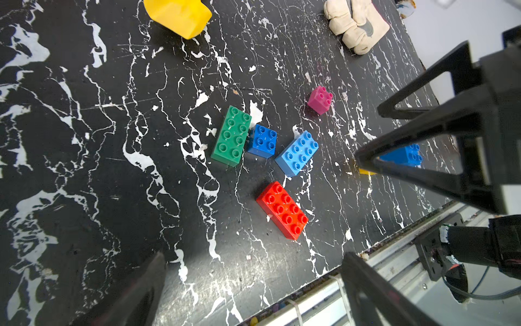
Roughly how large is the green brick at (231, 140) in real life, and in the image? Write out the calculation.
Real size ≈ 6.5 cm
Edge pixels: (223, 163), (242, 111)
Apparent size = √((242 - 223)² + (163 - 111)²) = 55 px
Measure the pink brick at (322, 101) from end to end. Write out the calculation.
Real size ≈ 3.7 cm
Edge pixels: (311, 92), (329, 107)
Apparent size = √((329 - 311)² + (107 - 92)²) = 23 px
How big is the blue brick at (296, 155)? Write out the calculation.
Real size ≈ 6.6 cm
Edge pixels: (282, 170), (313, 138)
Apparent size = √((313 - 282)² + (170 - 138)²) = 45 px
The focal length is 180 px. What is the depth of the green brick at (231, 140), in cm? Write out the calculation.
Depth = focal length × real size / apparent size = 180 × 6.5 / 55 = 21.3 cm
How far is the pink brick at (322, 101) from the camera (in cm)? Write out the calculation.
Depth = focal length × real size / apparent size = 180 × 3.7 / 23 = 29.0 cm
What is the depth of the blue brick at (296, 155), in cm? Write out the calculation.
Depth = focal length × real size / apparent size = 180 × 6.6 / 45 = 26.4 cm
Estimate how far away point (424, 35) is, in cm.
60.0
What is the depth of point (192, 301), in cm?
17.5
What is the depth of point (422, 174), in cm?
12.1
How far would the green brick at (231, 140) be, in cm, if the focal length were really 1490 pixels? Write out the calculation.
Depth = focal length × real size / apparent size = 1490 × 6.5 / 55 = 176.1 cm
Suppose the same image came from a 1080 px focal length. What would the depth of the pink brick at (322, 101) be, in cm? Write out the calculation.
Depth = focal length × real size / apparent size = 1080 × 3.7 / 23 = 173.7 cm
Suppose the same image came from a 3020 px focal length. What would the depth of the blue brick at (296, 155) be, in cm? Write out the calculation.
Depth = focal length × real size / apparent size = 3020 × 6.6 / 45 = 442.9 cm
